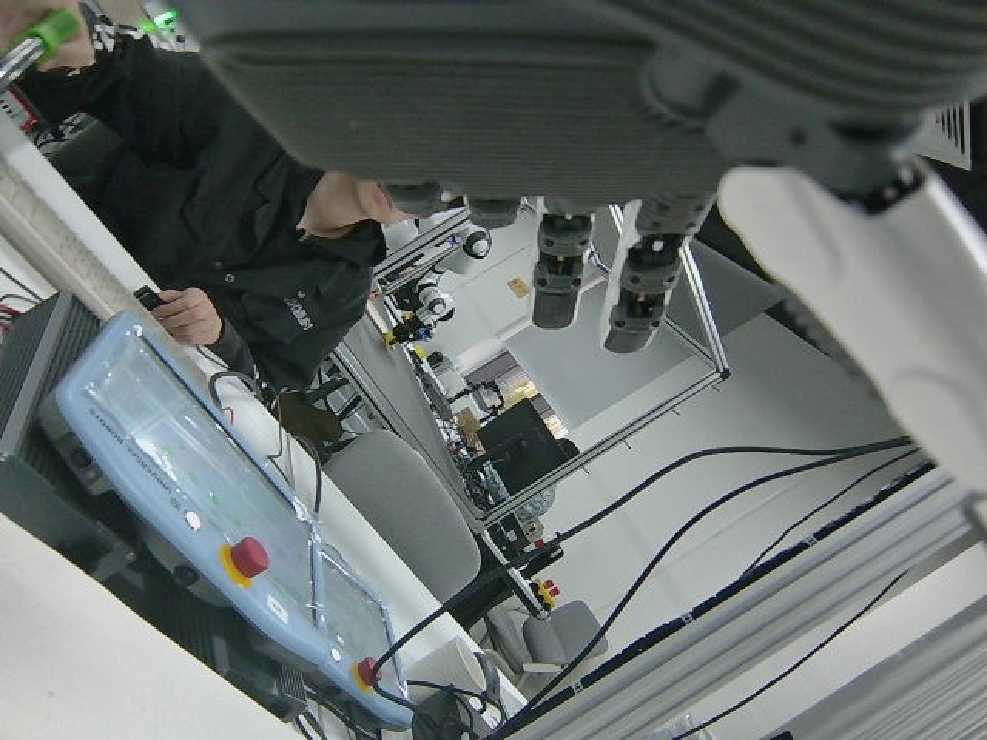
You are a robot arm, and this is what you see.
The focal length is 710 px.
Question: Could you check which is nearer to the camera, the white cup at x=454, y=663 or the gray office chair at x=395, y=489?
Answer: The white cup

